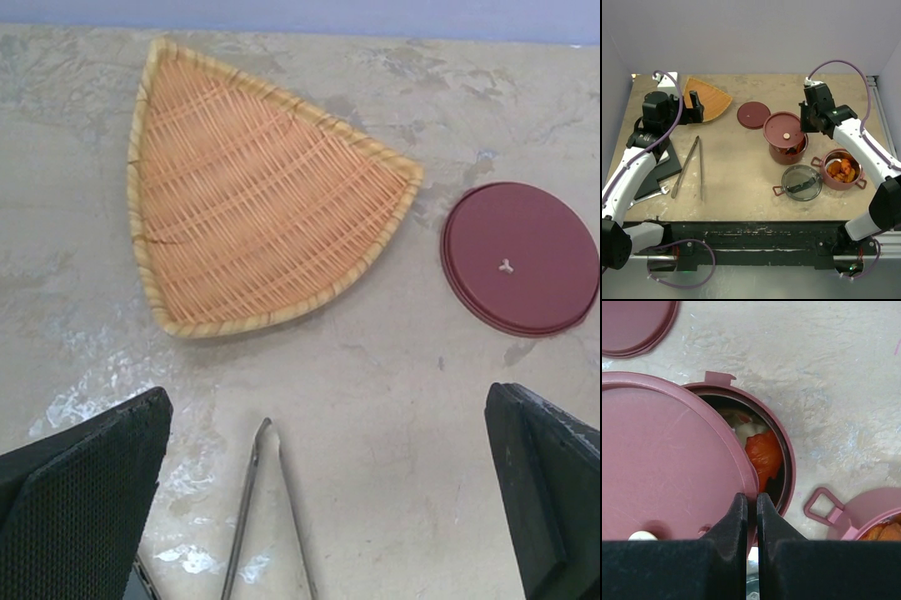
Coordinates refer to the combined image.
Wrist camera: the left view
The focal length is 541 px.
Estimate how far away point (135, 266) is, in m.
0.404
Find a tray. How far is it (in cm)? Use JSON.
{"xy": [254, 213], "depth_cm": 43.1}
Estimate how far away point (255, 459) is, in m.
0.367
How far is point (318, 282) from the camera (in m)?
0.407
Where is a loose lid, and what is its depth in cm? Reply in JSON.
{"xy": [520, 259], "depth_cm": 45.4}
